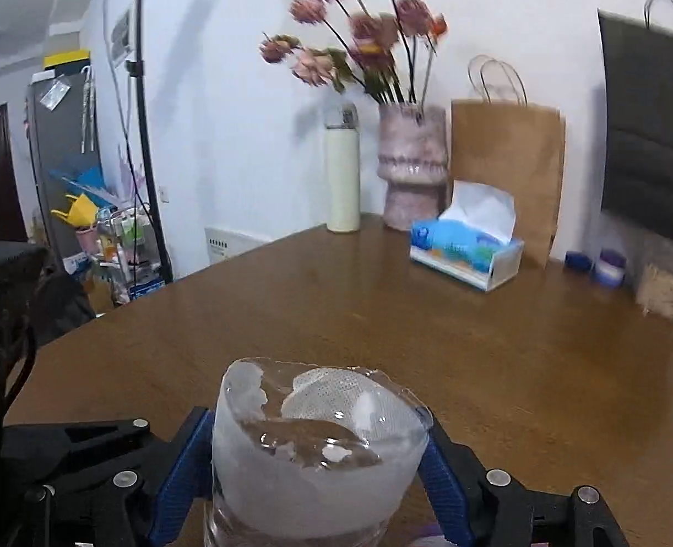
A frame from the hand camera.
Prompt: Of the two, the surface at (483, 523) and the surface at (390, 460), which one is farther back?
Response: Farther: the surface at (390, 460)

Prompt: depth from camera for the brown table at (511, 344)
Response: About 0.297m.

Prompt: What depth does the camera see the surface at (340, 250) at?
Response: It's 0.529m away.

